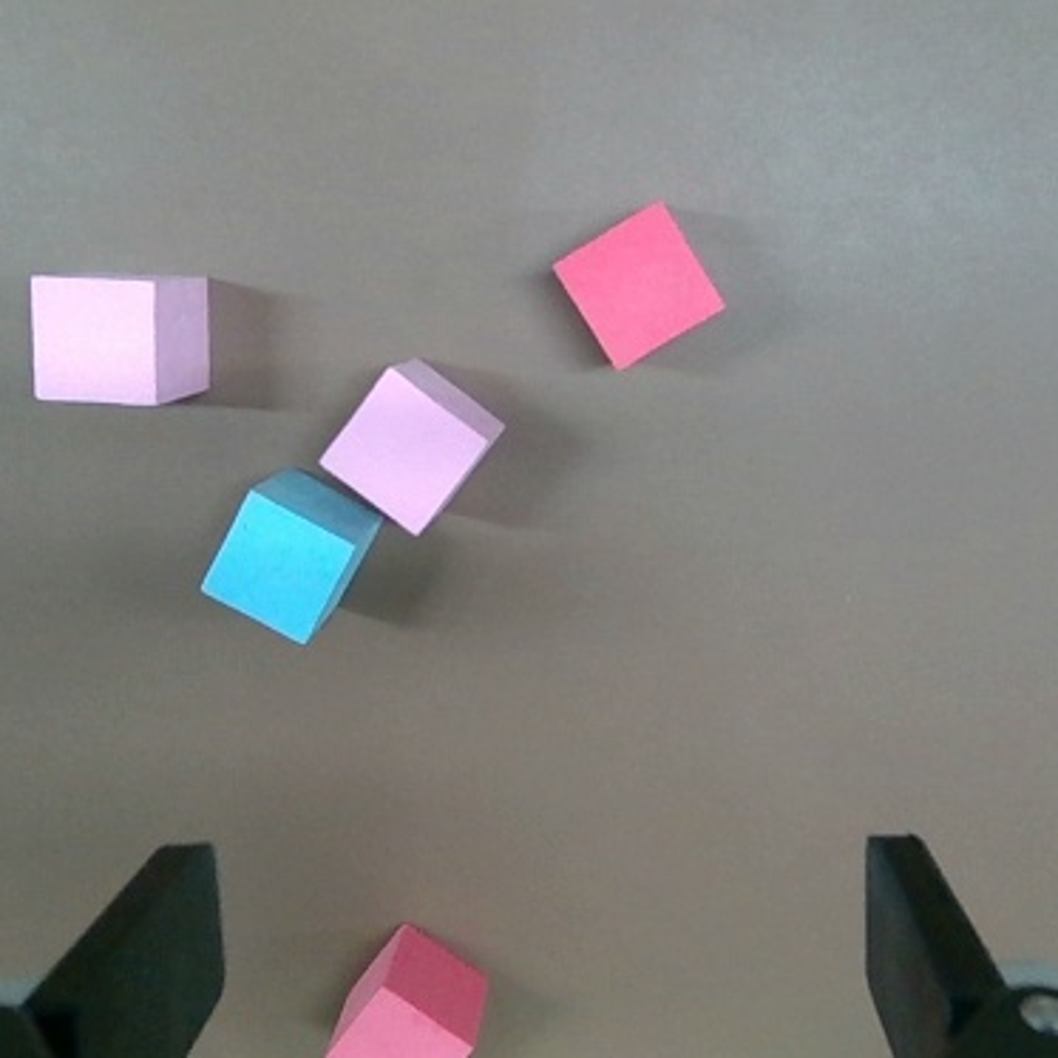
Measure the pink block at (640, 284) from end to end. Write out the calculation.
Real size ≈ 5.8 cm
Edges: (585, 318), (692, 253)
Size in the image = √((692 − 585)² + (318 − 253)²) = 125 px
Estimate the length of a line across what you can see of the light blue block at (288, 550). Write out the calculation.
Real size ≈ 6.3 cm
Edges: (235, 523), (348, 582)
Size in the image = √((348 − 235)² + (582 − 523)²) = 127 px
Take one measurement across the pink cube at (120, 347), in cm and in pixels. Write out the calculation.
Real size ≈ 6.1 cm
Edges: (120, 276), (120, 404)
Size in the image = 404 − 276 = 128 px
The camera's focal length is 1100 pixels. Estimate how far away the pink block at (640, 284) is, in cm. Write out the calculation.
Distance from the camera = focal length × real size / size in the image = 1100 × 5.8 / 125 = 51.0 cm
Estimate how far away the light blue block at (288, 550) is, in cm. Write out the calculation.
Distance from the camera = focal length × real size / size in the image = 1100 × 6.3 / 127 = 54.6 cm
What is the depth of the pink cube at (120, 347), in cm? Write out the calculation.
Distance from the camera = focal length × real size / size in the image = 1100 × 6.1 / 128 = 52.4 cm
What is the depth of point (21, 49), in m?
0.560
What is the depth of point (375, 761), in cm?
61.8
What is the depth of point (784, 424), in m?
0.579
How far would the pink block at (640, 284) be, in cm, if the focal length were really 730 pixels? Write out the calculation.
Distance from the camera = focal length × real size / size in the image = 730 × 5.8 / 125 = 33.9 cm
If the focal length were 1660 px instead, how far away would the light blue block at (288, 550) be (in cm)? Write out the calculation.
Distance from the camera = focal length × real size / size in the image = 1660 × 6.3 / 127 = 82.3 cm
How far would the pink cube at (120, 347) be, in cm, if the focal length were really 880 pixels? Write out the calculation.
Distance from the camera = focal length × real size / size in the image = 880 × 6.1 / 128 = 41.9 cm
